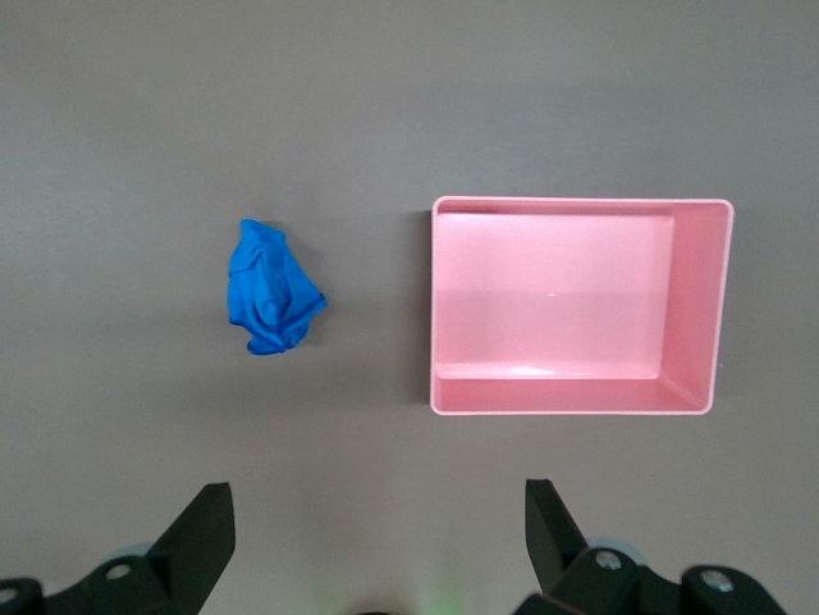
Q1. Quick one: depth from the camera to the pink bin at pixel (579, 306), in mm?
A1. 627

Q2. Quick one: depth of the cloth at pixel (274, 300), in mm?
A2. 565

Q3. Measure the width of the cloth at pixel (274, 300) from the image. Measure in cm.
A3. 9.8

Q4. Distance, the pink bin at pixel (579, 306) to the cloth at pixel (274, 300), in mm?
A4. 374

